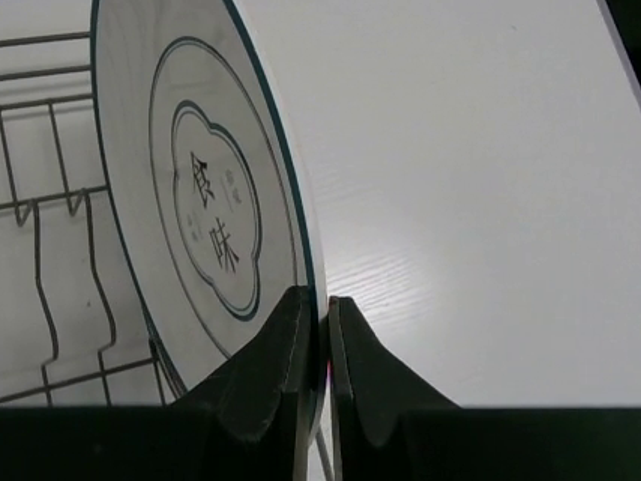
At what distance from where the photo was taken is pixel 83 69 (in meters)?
0.391

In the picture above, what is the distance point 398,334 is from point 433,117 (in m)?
0.170

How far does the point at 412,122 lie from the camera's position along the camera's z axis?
45.2 centimetres

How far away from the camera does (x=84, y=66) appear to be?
39.1cm

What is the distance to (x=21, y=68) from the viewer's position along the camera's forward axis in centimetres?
38.4

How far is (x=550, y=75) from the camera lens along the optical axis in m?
0.496

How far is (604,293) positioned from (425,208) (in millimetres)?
165

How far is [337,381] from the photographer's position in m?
0.092

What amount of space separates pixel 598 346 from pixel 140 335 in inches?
13.45

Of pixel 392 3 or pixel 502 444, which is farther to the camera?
pixel 392 3

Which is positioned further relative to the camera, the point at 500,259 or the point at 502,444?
the point at 500,259

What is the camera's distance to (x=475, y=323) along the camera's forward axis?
17.13 inches

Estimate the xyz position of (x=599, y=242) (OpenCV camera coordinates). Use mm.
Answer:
(227, 2, 477)

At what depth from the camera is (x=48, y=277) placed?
1.199ft

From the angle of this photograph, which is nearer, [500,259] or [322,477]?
[322,477]

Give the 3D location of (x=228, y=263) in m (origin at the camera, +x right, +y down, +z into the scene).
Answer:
(-0.030, 0.007, 0.192)

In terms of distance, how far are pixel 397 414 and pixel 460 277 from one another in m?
0.374

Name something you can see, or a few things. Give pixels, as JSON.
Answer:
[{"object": "sunburst plate", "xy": [195, 157]}]
